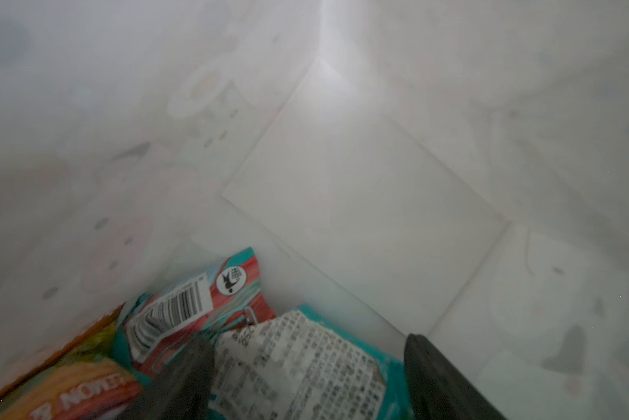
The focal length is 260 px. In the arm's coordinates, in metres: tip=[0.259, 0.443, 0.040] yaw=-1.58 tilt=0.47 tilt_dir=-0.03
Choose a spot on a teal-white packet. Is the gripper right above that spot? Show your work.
Teal-white packet: pixel (307, 372)
Going straight down, the gripper lands at: (311, 349)
Error right in the picture ≈ -0.001 m
Error up in the picture ≈ -0.004 m
Picture right, in the arm's axes = (cos(yaw), sin(yaw)) = (cos(-1.58), sin(-1.58)) = (-0.009, -1.000)
Picture up, in the arm's axes = (-sin(yaw), cos(yaw)) = (1.000, -0.009)
Move = error right × picture right + error up × picture up = -0.001 × (-0.009, -1.000) + (-0.004) × (1.000, -0.009) = (-0.004, 0.001) m
Goal = tip + move = (0.259, 0.443) + (-0.004, 0.001) = (0.255, 0.444) m
Distance to move = √((-0.004)² + 0.001²) = 0.004 m
Lined up (within 0.02 m)? 0.004 < 0.02, so yes
